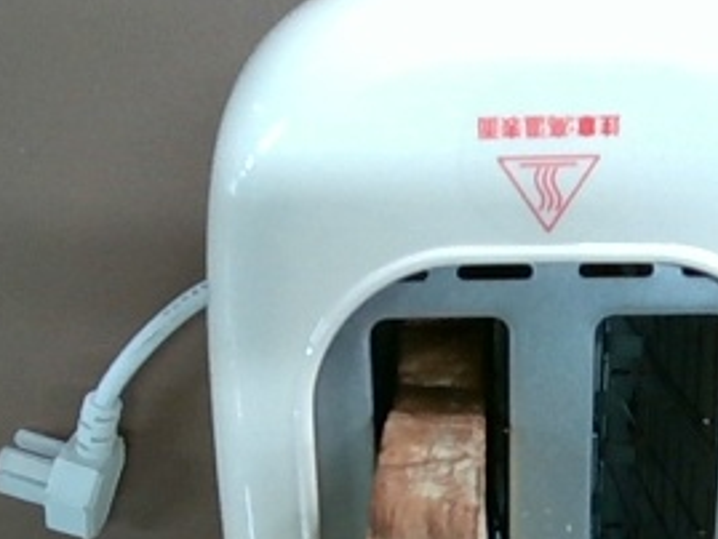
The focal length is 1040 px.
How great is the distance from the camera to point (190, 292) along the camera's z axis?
13.77 inches

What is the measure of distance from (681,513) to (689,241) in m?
0.061

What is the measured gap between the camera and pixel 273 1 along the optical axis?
33.3cm

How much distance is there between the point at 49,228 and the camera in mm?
352

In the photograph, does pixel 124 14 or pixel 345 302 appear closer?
pixel 345 302

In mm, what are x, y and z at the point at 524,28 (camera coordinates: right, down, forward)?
(28, -39, 175)

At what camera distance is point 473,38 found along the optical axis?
175 millimetres

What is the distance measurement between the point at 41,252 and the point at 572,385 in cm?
21.7

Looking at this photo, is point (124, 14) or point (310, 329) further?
point (124, 14)

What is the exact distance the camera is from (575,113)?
0.575ft

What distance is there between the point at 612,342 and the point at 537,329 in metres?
0.020

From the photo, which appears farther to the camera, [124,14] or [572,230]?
[124,14]

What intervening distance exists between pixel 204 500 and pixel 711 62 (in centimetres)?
25.4

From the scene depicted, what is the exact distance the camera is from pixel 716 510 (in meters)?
0.195

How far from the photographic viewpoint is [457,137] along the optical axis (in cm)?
17.7

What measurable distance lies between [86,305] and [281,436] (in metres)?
0.182

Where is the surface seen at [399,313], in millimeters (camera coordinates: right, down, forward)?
(8, 8, 191)

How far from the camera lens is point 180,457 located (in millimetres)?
366

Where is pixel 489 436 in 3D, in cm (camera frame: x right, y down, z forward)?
(2.6, 3.3, 20.0)

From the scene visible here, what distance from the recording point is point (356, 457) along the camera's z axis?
195mm

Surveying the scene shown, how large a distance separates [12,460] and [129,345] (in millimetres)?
54
